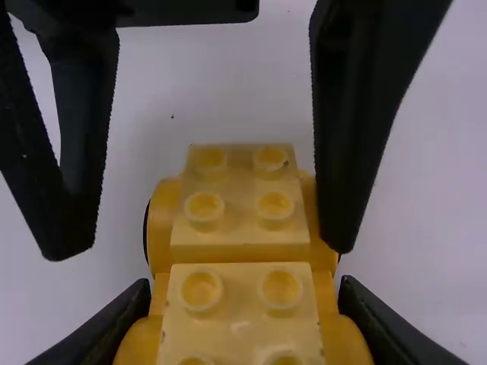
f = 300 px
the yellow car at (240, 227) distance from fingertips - 3 cm.
